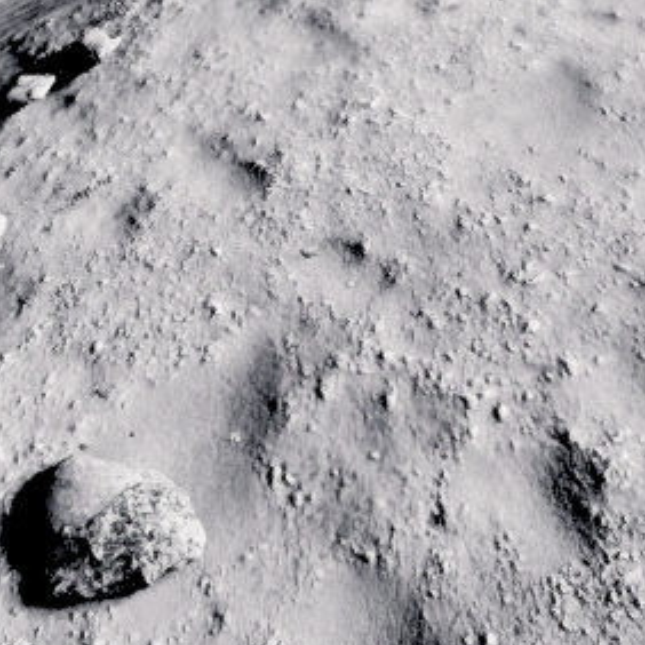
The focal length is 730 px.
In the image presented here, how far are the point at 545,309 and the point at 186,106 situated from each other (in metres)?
4.43

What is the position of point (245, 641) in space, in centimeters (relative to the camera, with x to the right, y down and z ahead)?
(-35, 155, 407)

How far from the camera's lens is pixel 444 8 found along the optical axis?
7798 mm

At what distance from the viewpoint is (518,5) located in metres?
7.55

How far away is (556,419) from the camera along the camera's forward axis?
4.33 metres

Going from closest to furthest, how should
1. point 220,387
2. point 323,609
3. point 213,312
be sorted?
point 323,609, point 220,387, point 213,312

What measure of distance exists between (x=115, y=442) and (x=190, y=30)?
217 inches

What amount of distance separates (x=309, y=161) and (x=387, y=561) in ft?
11.6

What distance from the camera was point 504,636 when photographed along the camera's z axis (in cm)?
375

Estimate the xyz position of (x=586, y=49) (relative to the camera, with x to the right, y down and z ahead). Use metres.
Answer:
(2.64, -2.72, 6.73)

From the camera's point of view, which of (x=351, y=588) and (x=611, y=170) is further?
(x=611, y=170)

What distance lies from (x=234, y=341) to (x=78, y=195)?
254 cm

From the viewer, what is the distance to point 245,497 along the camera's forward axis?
14.9ft

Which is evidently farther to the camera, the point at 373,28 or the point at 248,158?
the point at 373,28

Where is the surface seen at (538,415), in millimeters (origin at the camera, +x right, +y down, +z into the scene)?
(1297, 532, 4377)

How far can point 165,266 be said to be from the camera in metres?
5.94

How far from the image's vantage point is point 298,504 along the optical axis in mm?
4442

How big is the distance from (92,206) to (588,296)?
4314mm

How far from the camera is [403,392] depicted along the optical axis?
4.72 meters

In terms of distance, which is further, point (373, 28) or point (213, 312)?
point (373, 28)

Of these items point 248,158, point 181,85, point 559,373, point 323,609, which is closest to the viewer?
point 323,609

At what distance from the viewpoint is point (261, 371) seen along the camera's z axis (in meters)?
5.07

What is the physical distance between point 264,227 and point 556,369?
8.63 ft
